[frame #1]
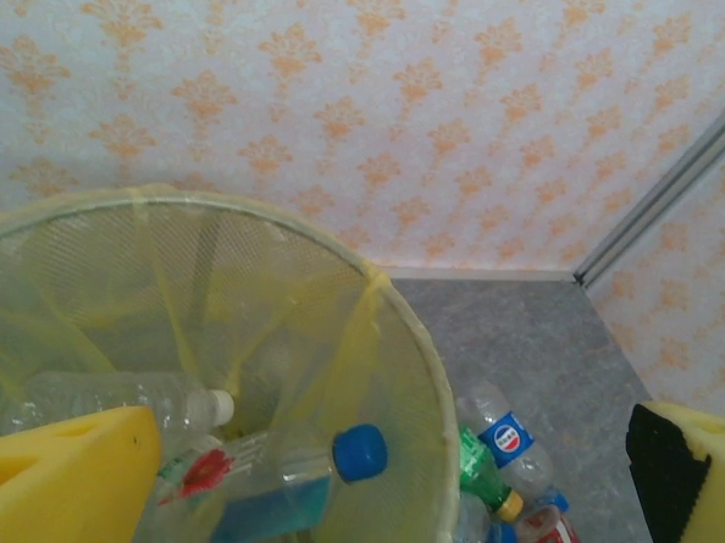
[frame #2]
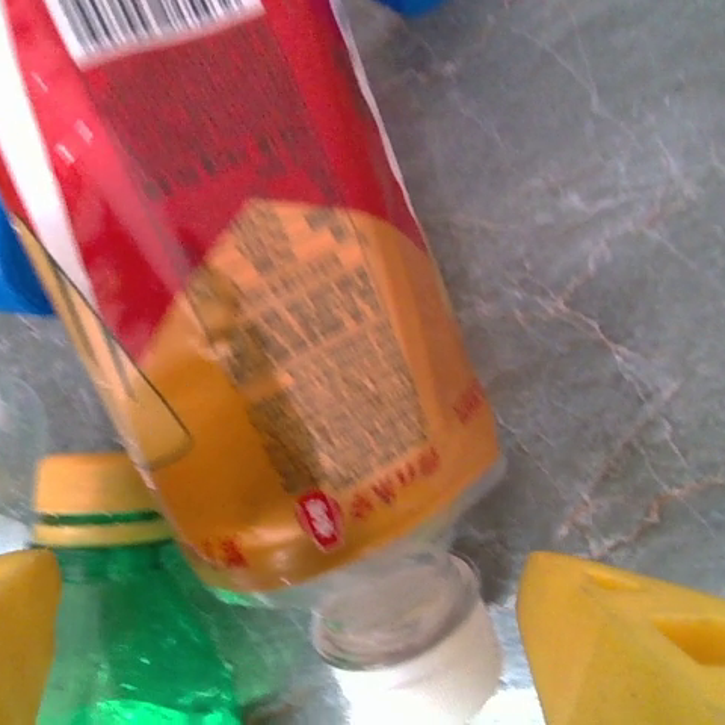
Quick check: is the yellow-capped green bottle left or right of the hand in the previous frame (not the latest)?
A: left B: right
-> B: right
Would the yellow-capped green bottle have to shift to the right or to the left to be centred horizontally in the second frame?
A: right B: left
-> A: right
